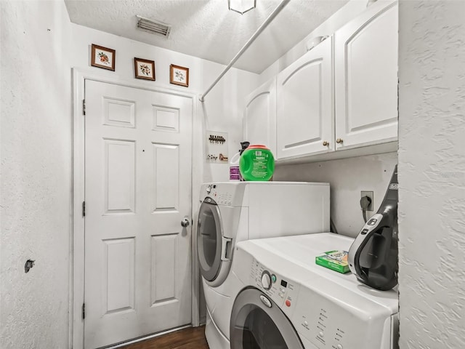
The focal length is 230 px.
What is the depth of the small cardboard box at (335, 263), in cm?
82.2
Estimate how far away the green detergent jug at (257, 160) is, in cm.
148.9
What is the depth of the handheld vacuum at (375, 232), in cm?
63.9
